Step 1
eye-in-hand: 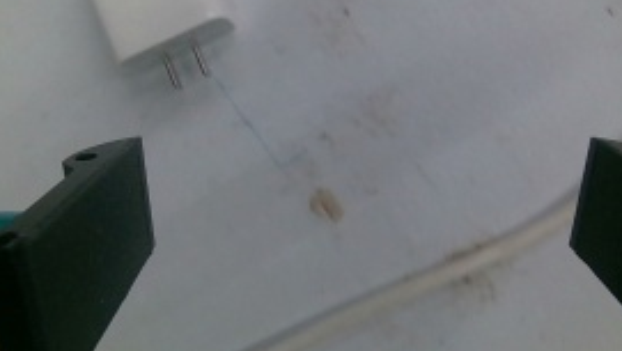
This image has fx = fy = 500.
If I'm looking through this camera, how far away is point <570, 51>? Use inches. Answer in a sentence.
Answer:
The estimated depth of point <570, 51> from the camera is 7.7 inches.
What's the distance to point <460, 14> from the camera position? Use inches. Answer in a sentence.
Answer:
The range from the camera to point <460, 14> is 7.8 inches.
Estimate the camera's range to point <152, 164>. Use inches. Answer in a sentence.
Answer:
Point <152, 164> lies at roughly 8.4 inches from the camera.
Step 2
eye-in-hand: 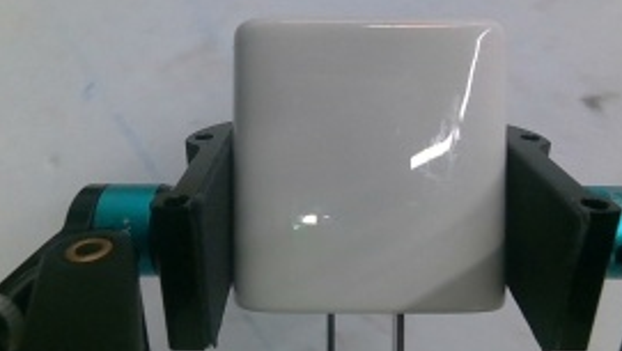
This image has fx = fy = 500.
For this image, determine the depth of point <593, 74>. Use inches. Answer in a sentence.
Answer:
Point <593, 74> is at a depth of 8.4 inches.
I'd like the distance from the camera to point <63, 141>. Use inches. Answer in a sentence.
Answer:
By my estimate, point <63, 141> is 8.4 inches from the camera.
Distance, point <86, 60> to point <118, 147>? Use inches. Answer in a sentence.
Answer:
From point <86, 60> to point <118, 147> it is 1.8 inches.
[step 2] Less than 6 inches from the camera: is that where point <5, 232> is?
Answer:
No.
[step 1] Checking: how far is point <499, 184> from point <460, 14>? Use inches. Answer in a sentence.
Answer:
distance from point <499, 184> to point <460, 14> is roughly 2.8 inches
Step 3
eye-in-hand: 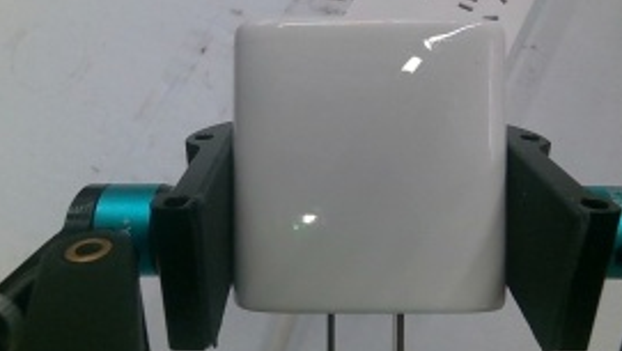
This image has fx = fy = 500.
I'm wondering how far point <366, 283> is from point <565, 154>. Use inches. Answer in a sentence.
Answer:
The distance from point <565, 154> to point <366, 283> is 8.5 inches.
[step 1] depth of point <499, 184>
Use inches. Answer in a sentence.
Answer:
The estimated depth of point <499, 184> from the camera is 8.0 inches.
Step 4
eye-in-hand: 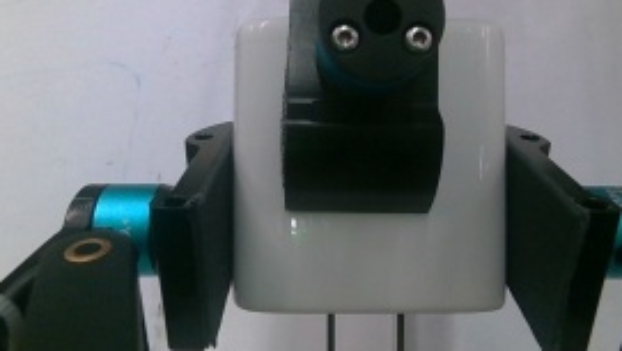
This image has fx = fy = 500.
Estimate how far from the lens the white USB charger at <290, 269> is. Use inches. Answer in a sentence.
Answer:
The scene depth at the white USB charger at <290, 269> is 3.6 inches.
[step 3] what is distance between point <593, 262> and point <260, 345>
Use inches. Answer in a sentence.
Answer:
Point <593, 262> and point <260, 345> sit about 8.2 inches from each other.
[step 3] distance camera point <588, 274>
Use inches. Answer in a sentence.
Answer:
The estimated depth of point <588, 274> from the camera is 2.8 inches.
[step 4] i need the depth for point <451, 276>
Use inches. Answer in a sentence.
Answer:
Seen from the camera, point <451, 276> lies at a depth of 3.6 inches.
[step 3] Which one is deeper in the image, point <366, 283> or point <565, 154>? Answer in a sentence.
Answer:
Between point <565, 154> and point <366, 283>, the object deeper in the scene is point <565, 154>.
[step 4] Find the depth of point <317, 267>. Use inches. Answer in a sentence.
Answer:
The camera sees point <317, 267> at a depth of 3.6 inches.
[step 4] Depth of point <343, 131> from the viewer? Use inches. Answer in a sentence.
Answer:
By my estimate, point <343, 131> is 3.2 inches from the camera.
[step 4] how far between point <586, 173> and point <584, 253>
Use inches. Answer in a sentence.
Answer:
The straight-line distance between point <586, 173> and point <584, 253> is 7.4 inches.
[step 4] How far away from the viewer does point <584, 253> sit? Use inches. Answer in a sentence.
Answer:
The z-distance from the camera to point <584, 253> is 2.7 inches.
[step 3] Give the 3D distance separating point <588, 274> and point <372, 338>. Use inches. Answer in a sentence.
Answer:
The straight-line distance between point <588, 274> and point <372, 338> is 7.5 inches.
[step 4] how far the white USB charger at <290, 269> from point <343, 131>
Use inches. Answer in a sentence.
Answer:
Measured in 3D, the distance from the white USB charger at <290, 269> to point <343, 131> is 1.1 inches.
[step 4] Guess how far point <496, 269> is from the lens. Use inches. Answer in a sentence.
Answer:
The camera sees point <496, 269> at a depth of 3.5 inches.
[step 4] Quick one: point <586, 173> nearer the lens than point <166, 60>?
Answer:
Yes.
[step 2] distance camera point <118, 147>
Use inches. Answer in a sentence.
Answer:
In camera coordinates, point <118, 147> has a depth of 8.3 inches.
